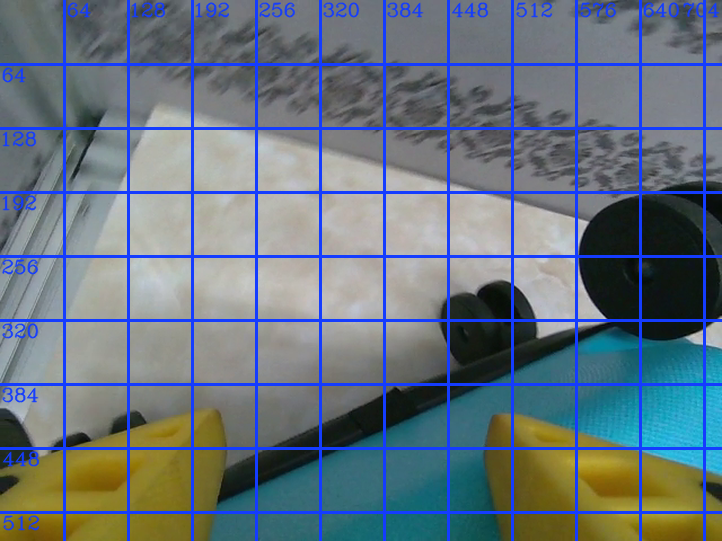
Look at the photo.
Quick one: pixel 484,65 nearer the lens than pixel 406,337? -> yes
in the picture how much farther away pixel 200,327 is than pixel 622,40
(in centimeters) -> 5.7 centimeters
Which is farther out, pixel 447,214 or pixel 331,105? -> pixel 447,214
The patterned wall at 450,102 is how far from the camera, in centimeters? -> 30.9 centimeters
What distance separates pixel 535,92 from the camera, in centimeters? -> 29.1 centimeters
